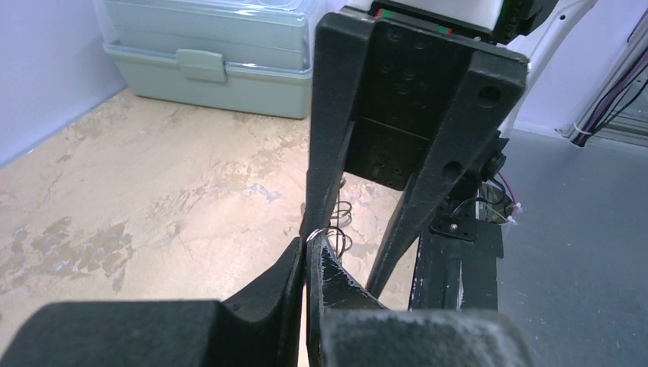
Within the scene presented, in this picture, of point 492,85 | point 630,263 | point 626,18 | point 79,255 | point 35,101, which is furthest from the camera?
point 35,101

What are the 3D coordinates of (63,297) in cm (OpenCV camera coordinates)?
(-33.5, 14.1, 41.0)

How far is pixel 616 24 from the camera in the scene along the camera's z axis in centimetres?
57.5

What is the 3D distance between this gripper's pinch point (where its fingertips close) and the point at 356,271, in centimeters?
33.2

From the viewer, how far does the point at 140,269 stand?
0.443 m

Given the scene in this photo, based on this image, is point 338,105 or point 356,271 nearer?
point 338,105

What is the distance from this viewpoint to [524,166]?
2.089 ft

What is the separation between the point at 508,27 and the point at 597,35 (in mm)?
565

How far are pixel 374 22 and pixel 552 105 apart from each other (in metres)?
0.749

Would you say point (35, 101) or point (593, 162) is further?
point (593, 162)

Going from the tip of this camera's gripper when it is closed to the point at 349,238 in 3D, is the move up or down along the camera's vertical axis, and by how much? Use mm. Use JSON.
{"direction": "down", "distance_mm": 54}

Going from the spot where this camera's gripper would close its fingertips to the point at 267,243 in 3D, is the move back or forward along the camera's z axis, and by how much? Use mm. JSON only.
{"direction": "forward", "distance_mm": 337}

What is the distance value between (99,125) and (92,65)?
15.1cm

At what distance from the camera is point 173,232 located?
1.604 feet

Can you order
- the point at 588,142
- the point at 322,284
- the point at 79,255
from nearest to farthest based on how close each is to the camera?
1. the point at 322,284
2. the point at 79,255
3. the point at 588,142

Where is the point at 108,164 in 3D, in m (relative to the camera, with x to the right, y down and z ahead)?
(-0.394, -0.040, 0.580)

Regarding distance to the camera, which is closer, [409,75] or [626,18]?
[409,75]

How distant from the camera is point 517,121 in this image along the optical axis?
0.735m

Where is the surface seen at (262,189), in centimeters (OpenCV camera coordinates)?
(-11.3, 0.6, 55.8)

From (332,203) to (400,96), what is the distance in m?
0.057

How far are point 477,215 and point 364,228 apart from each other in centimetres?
19.2

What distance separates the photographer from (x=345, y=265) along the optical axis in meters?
0.469

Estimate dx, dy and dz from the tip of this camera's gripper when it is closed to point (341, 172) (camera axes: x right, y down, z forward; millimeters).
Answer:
(14, -31, 9)

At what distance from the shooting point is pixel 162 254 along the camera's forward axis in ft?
1.515

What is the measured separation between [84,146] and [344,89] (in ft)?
2.181

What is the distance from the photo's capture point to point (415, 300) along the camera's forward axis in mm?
436

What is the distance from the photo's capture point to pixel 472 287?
0.449 meters
